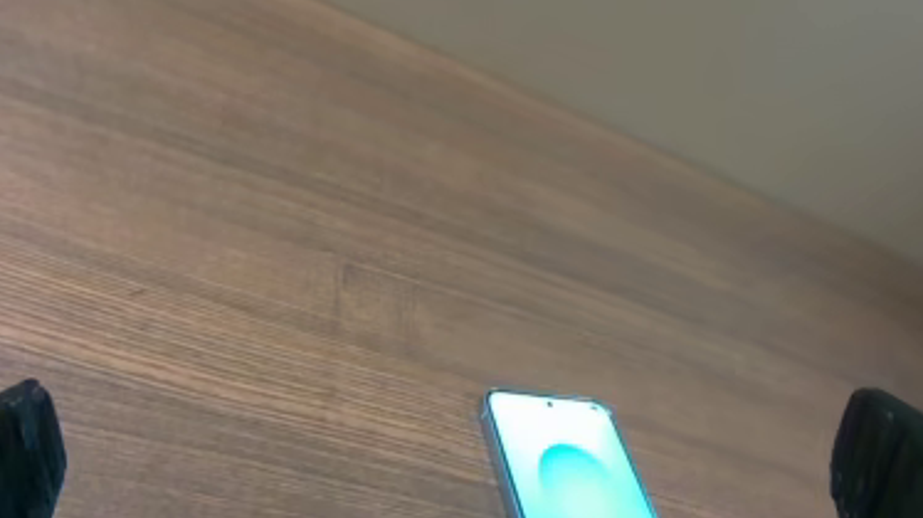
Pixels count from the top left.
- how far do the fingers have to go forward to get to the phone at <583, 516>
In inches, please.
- roughly 6 in
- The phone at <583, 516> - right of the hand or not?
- yes
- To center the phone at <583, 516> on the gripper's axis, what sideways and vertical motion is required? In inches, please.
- right 2 in, down 8 in
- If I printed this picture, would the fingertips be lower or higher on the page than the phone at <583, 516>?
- higher
